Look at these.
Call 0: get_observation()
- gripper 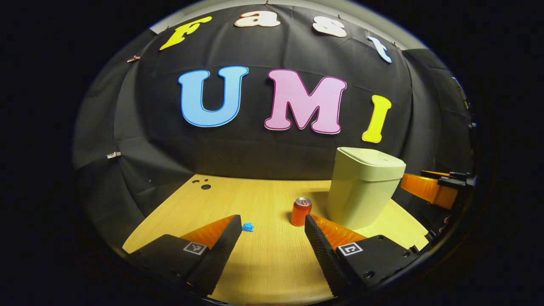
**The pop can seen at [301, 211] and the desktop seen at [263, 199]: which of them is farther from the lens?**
The desktop is the more distant one.

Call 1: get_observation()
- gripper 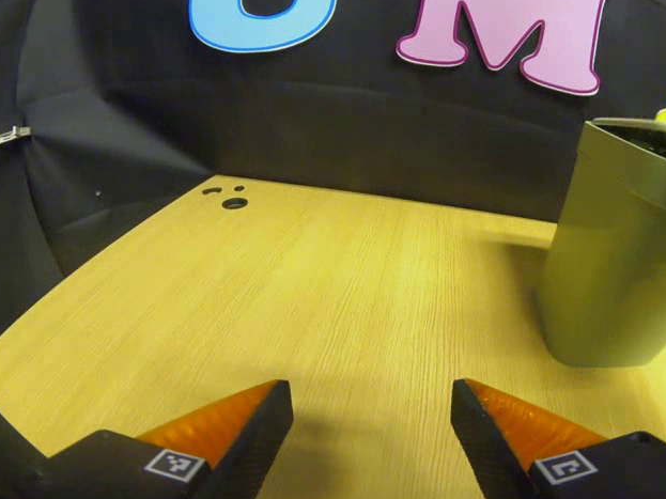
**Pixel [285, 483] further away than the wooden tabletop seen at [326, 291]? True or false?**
False

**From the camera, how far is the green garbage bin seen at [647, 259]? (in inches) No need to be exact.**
That's 9 inches.

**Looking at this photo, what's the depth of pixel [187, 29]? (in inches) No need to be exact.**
Looks like 19 inches.

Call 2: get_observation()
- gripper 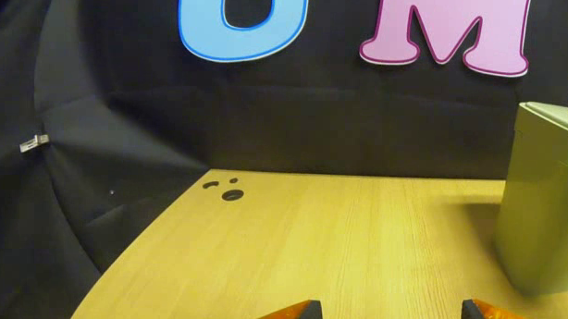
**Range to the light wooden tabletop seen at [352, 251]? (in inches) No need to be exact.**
19 inches.

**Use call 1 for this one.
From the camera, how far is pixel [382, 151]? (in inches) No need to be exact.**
Roughly 24 inches from the viewpoint.

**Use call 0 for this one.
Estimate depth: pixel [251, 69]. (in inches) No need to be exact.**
Roughly 19 inches from the viewpoint.

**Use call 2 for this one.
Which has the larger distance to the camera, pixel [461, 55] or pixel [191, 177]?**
Pixel [191, 177] is the more distant one.

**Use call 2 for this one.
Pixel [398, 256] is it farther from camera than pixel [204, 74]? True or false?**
False

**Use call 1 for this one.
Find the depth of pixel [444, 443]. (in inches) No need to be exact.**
10 inches, roughly.

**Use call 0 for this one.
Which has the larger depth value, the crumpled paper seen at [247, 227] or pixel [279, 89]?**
Looks like pixel [279, 89].

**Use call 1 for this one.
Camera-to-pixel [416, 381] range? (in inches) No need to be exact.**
About 13 inches from the camera.

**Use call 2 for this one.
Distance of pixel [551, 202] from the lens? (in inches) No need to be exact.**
Looks like 10 inches.

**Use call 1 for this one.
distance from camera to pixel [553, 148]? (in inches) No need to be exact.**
It's roughly 20 inches from the lens.

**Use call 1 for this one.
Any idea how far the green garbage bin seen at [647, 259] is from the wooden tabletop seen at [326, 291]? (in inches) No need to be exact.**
15 inches or so.

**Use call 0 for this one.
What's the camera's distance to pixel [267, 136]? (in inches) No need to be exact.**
The depth is 24 inches.

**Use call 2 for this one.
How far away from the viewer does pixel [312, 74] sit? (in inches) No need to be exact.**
24 inches.

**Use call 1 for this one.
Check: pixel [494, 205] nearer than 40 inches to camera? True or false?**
True

